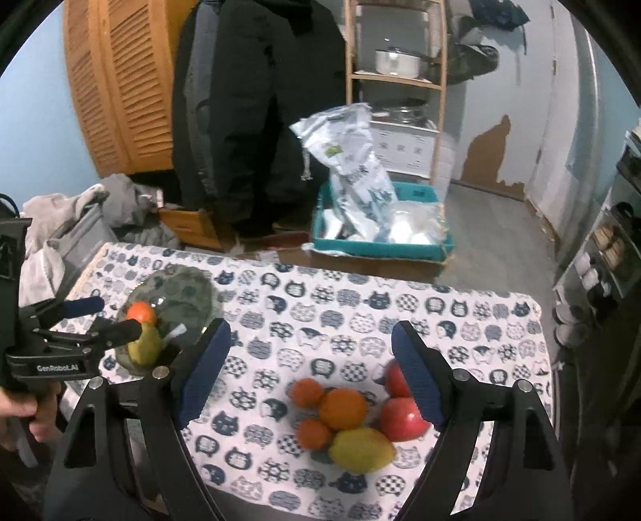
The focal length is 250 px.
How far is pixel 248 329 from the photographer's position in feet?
1.276

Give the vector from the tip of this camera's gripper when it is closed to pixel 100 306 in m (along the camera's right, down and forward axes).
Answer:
(-0.243, 0.018, 0.077)

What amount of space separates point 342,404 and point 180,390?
0.872ft

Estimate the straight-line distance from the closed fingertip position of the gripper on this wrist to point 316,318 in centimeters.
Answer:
29.7

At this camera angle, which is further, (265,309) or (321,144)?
(321,144)

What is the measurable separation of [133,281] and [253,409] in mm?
444

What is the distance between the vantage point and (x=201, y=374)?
7.9cm

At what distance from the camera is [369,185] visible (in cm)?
63.0

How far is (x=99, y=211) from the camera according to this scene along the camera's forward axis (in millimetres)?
566

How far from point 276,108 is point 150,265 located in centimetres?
51.3

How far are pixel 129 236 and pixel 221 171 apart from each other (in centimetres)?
59.7

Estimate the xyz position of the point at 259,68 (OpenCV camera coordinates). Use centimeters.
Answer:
(-12.5, -47.4, 47.1)

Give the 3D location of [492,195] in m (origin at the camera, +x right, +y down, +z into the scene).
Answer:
(1.299, -0.455, 1.367)

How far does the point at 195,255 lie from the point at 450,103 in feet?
3.592

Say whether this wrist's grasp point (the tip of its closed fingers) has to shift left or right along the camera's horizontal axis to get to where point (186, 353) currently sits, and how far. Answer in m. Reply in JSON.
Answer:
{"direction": "left", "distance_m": 0.049}

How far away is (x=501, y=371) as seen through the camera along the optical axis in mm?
299

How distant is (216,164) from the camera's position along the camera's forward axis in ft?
1.957

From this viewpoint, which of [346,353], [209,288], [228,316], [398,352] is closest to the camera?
[398,352]

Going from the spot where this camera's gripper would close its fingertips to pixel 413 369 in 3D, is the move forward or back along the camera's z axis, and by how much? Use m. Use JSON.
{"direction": "back", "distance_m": 0.043}

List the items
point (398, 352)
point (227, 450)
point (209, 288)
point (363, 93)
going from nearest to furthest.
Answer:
point (398, 352) < point (227, 450) < point (209, 288) < point (363, 93)

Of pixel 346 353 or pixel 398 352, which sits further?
pixel 346 353

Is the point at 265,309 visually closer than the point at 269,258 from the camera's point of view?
Yes

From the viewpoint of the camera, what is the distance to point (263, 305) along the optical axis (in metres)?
0.419

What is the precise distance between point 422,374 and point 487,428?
14.20 inches

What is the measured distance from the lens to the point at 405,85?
2.467 ft

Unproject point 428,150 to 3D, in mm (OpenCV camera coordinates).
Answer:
(368, -337, 650)

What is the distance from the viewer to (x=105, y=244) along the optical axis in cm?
58.7
